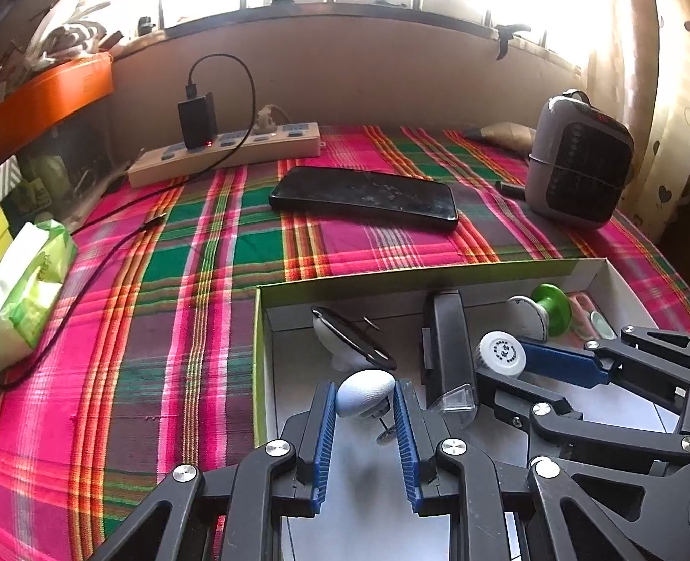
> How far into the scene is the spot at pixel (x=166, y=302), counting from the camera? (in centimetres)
18.2 centimetres
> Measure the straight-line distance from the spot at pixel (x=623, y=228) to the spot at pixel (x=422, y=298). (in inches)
14.6 inches
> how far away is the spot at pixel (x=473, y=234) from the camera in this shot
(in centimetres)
23.9 centimetres
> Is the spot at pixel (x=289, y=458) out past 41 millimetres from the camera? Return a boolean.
true
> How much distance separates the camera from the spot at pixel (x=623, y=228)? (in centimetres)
29.1 centimetres
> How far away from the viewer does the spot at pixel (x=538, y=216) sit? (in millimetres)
272 millimetres
